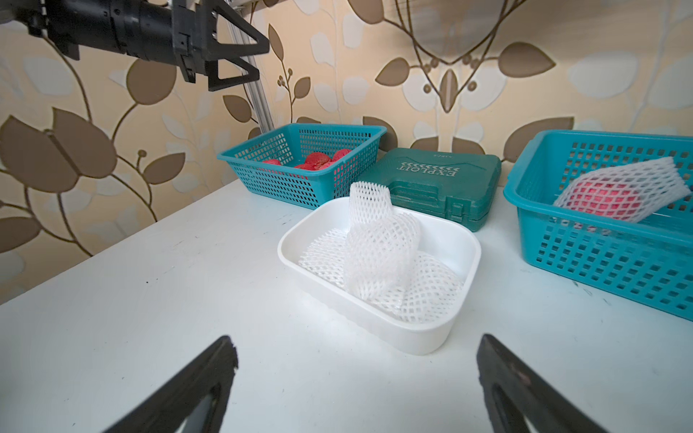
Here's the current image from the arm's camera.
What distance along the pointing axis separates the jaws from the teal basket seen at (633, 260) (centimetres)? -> 13.3 centimetres or so.
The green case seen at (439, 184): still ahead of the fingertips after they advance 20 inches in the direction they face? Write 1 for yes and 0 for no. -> 0
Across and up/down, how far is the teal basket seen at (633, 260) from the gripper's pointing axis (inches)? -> Go 10.9 inches right and 2.3 inches down.
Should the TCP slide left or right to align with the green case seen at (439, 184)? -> Easy: right.
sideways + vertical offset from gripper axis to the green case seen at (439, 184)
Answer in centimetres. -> It's 15.1 centimetres right and 6.3 centimetres down in the gripper's frame.
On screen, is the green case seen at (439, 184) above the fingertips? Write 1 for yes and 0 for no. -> 1.
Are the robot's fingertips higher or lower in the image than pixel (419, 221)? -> The robot's fingertips are lower in the image.
